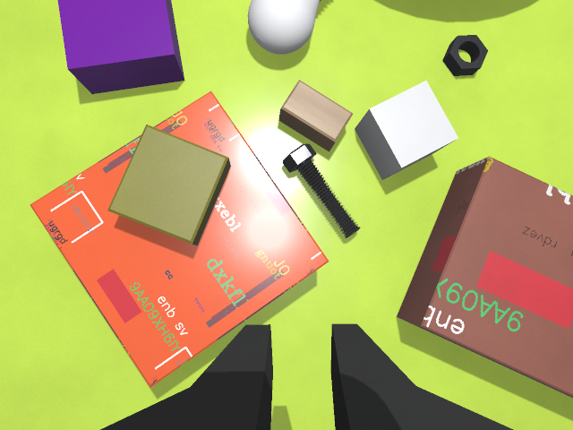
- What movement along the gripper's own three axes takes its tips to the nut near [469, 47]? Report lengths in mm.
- 97 millimeters right, 46 millimeters up, 197 millimeters forward.
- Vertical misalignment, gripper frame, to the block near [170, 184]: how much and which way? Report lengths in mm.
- 2 millimeters up.
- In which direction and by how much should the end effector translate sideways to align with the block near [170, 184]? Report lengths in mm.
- 52 millimeters left.
